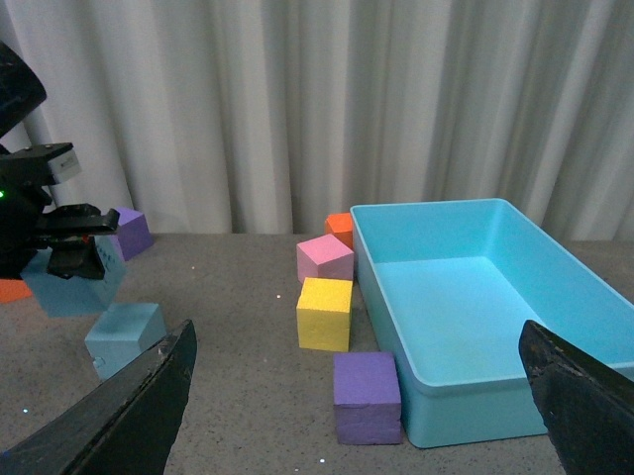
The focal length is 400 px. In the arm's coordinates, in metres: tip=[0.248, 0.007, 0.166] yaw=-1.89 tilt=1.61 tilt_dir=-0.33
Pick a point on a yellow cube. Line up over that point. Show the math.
Yellow cube: at (324, 306)
Spot straight below the gripper: below the picture
Offset right in the picture ~ -0.006 m
Offset up in the picture ~ 0.276 m
Picture right, in the arm's axes = (cos(yaw), sin(yaw)) = (cos(-1.89), sin(-1.89)) = (-0.314, -0.949)
Picture up, in the arm's axes = (-sin(yaw), cos(yaw)) = (0.949, -0.314)
Move = offset right * picture right + offset up * picture up = -0.006 * (-0.314, -0.949) + 0.276 * (0.949, -0.314) = (0.264, -0.081) m
Target = tip + move = (0.248, 0.007) + (0.264, -0.081) = (0.512, -0.074) m
Length of the move = sqrt(0.264**2 + (-0.081)**2) = 0.276 m
Lined up to begin with (within 0.02 m)? 0.276 >= 0.02, so no
